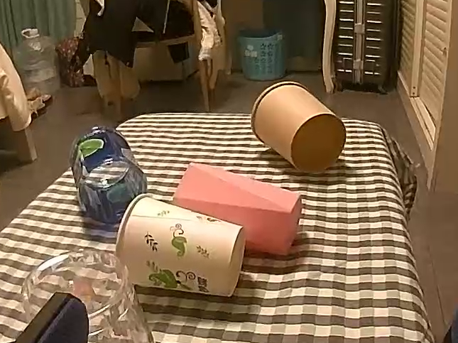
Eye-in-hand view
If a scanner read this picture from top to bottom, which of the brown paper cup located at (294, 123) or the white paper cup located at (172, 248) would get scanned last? The white paper cup.
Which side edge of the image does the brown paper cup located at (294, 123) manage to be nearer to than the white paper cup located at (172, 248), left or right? Right.
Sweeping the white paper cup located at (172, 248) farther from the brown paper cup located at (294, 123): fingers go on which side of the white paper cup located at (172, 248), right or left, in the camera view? Right.
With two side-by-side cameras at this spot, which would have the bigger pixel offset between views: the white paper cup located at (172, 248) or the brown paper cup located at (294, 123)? The white paper cup.
